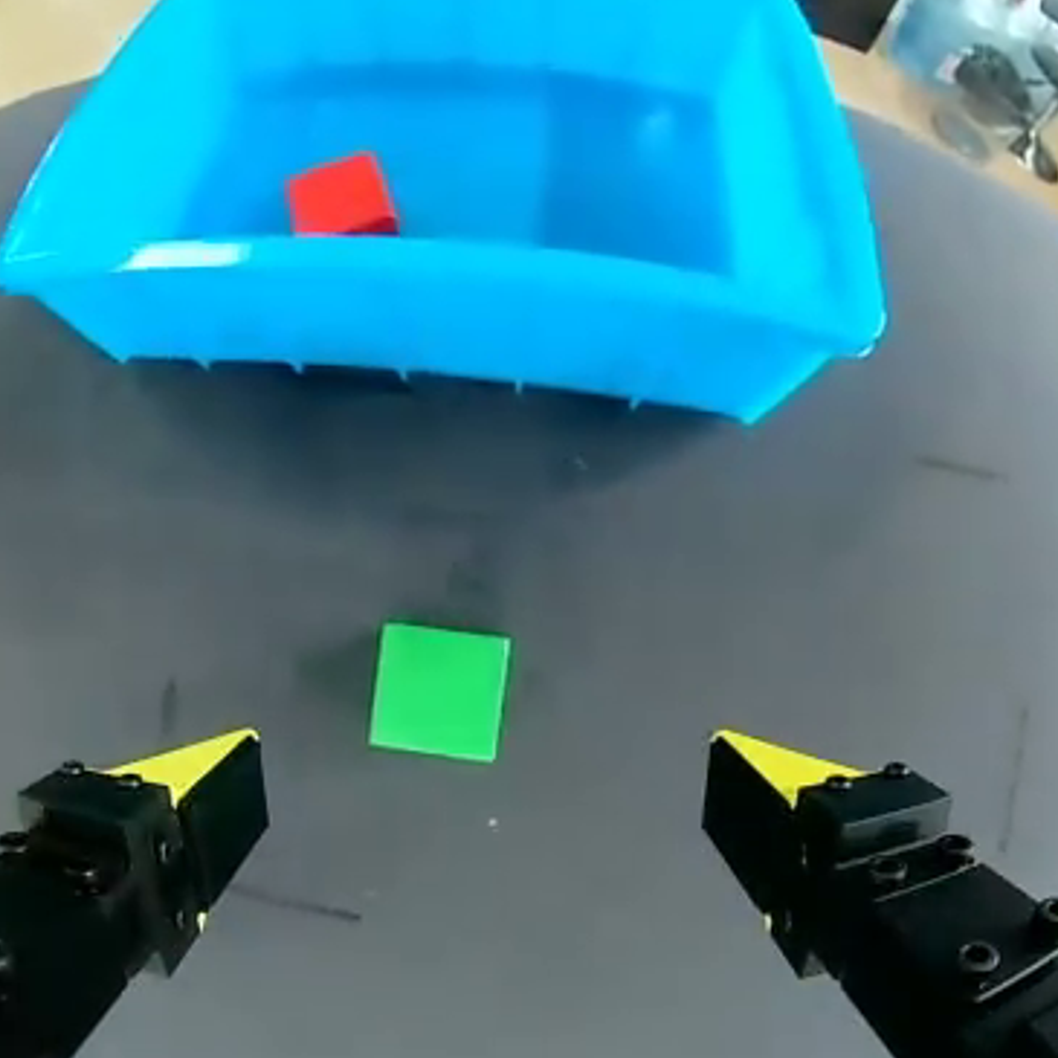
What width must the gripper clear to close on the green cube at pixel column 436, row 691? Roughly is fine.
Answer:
3 cm
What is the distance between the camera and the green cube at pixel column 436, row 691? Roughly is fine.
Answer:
14 cm
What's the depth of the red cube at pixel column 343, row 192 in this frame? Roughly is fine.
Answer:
16 cm
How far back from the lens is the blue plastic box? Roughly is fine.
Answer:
14 cm
